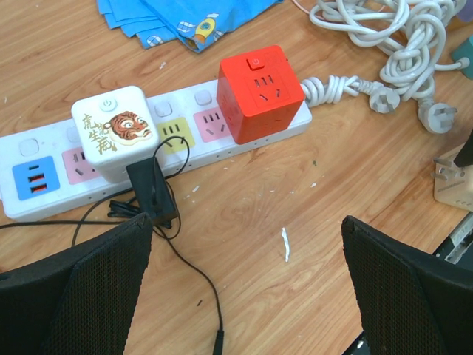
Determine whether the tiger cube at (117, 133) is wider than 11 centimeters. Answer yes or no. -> no
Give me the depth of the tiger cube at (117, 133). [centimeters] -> 24.0 centimeters
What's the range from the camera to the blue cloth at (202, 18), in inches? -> 14.7 inches
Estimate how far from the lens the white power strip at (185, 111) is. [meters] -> 0.319 meters
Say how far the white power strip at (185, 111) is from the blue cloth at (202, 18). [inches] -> 5.2 inches
